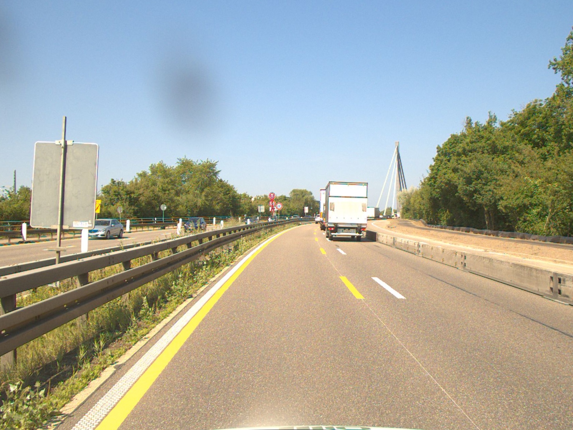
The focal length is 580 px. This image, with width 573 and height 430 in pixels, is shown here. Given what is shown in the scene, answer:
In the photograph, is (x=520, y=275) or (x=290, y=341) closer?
(x=290, y=341)

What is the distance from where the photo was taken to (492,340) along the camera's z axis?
280 inches

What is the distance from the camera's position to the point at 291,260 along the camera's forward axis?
62.3ft

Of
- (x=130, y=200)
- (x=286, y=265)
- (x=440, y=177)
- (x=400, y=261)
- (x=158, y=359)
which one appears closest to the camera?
(x=158, y=359)

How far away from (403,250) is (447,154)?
115 feet

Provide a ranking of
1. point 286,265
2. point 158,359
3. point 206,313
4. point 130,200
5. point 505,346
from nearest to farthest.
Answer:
1. point 158,359
2. point 505,346
3. point 206,313
4. point 286,265
5. point 130,200

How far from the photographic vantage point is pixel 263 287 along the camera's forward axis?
11899 millimetres

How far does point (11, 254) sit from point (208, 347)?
24.0 meters

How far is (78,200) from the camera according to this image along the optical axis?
1133 cm

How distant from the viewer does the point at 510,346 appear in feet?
22.5

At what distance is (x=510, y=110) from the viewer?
198ft

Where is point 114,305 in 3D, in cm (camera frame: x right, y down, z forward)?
(-240, 120, 808)

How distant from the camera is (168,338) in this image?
7.06 meters

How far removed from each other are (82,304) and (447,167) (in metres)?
51.3

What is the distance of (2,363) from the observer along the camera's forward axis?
17.1 feet

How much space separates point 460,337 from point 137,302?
487 centimetres

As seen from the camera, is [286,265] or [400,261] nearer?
[286,265]

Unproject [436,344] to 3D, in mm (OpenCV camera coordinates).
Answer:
(1783, 1462, 6866)

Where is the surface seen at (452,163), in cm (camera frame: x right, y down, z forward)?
(1534, -452, 5321)

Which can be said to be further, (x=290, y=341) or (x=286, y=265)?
(x=286, y=265)

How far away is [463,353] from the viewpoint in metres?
6.45

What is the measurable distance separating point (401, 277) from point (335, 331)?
23.4 ft

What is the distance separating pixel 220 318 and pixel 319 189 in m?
49.0
